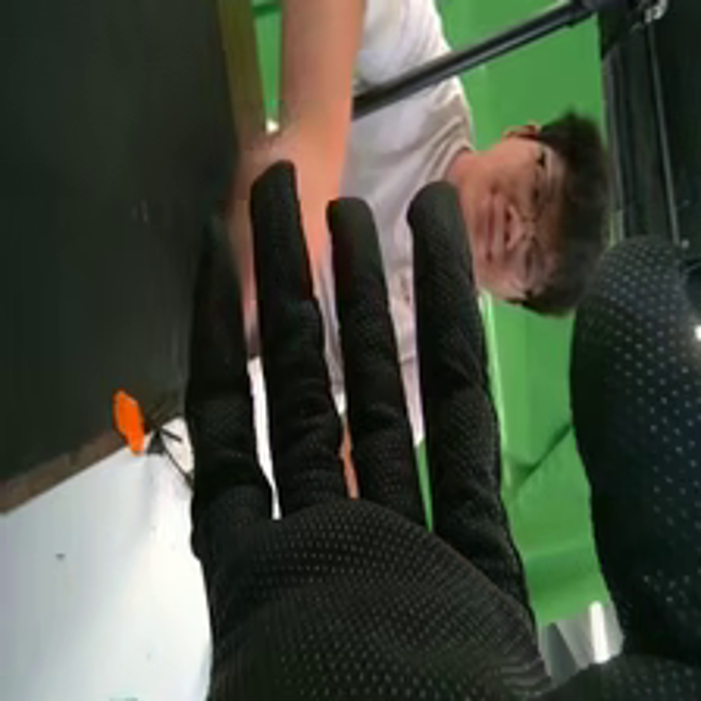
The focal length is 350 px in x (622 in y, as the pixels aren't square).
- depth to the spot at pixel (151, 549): 0.192 meters
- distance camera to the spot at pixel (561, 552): 1.313 meters
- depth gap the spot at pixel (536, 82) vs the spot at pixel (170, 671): 1.027 meters
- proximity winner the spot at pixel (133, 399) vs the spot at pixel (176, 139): the spot at pixel (133, 399)
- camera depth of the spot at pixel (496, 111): 1.239 meters
